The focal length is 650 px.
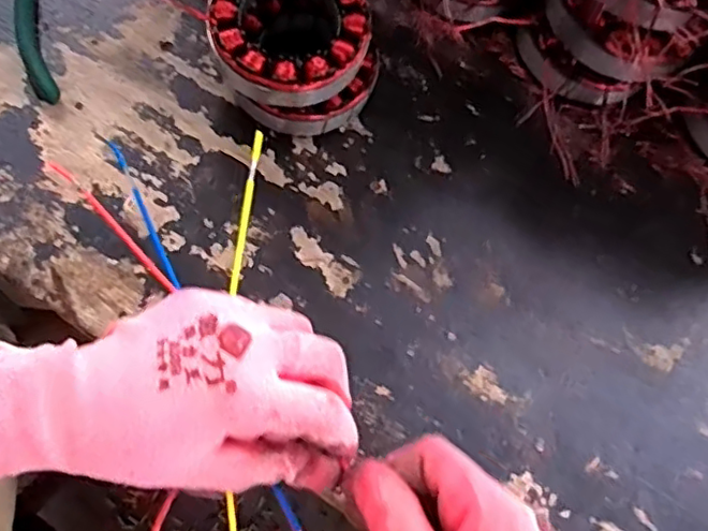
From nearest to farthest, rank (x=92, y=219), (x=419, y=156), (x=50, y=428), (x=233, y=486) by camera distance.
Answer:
(x=50, y=428)
(x=233, y=486)
(x=92, y=219)
(x=419, y=156)

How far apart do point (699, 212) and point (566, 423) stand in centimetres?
15.6

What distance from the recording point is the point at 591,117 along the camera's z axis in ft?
1.381

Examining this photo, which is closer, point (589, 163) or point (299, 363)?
point (299, 363)

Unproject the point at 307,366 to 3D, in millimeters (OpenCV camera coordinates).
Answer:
(-21, 41, 274)

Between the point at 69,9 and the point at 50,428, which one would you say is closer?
the point at 50,428

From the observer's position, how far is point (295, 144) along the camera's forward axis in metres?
0.380

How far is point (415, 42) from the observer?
0.412 meters

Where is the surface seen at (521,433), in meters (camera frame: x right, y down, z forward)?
(0.085, 0.087, 0.361)

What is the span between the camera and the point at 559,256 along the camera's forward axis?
397 mm

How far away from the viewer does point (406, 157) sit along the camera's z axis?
0.393 m

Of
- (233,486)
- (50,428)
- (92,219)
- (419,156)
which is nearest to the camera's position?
(50,428)

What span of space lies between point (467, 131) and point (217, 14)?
0.168 m

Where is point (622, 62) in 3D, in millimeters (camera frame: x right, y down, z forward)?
(143, -111, 366)

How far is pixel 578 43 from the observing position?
37.7 cm

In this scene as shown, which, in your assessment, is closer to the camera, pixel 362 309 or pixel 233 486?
pixel 233 486

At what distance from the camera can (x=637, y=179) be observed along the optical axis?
41.7 cm

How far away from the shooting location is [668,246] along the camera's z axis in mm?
409

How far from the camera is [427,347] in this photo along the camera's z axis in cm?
36.4

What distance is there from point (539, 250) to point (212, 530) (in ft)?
2.050

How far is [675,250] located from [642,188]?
0.135ft

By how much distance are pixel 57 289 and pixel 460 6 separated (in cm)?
28.9
